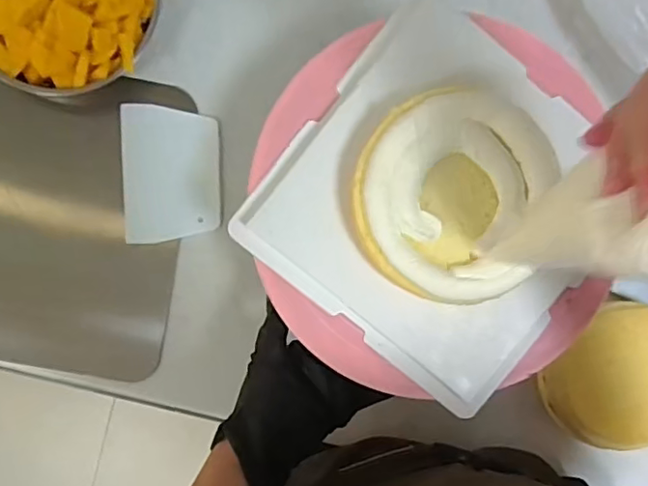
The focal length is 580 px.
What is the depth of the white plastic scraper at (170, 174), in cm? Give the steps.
Opposite edges: (154, 104), (154, 244)
Real size ≈ 13.7 cm
Size in the image = 244 - 104 = 140 px
Distance = focal length * real size / size in the image = 580 * 13.7 / 140 = 56.8 cm
